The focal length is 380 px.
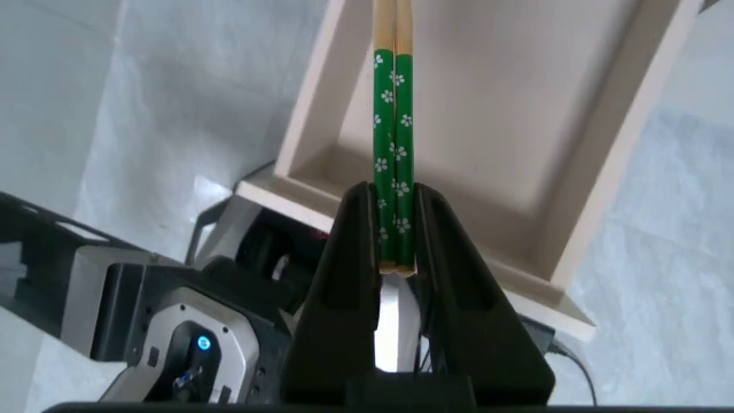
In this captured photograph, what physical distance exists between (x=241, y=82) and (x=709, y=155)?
1128 millimetres

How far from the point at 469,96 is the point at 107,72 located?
115.7 centimetres

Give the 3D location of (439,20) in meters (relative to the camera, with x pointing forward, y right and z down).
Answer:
(0.555, 0.110, -0.276)

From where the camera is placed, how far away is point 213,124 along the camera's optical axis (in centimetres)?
108.1

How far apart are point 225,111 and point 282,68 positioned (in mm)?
210

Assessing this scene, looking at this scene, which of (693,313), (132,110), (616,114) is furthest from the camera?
(132,110)

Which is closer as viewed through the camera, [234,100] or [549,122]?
[549,122]

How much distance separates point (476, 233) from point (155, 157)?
1.023m

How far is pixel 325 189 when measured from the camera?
483 millimetres

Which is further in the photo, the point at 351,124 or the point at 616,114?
the point at 351,124

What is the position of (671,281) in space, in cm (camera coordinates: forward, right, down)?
(82.2, 66.8, 16.2)

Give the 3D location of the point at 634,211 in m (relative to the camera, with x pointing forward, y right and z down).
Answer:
(0.841, 0.602, 0.009)

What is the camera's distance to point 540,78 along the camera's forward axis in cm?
52.7

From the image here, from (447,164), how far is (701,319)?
717 millimetres

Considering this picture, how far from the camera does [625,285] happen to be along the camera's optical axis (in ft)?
2.768

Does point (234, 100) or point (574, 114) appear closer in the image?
point (574, 114)

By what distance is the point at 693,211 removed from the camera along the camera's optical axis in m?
0.815

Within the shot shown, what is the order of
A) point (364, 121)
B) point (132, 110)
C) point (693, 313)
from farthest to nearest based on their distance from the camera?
point (132, 110) → point (693, 313) → point (364, 121)

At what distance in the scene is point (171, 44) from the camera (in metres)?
1.093

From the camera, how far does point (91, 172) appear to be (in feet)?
4.083

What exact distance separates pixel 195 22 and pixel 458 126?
89.6 cm

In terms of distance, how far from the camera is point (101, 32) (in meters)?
1.097

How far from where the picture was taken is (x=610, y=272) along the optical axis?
85.0 centimetres
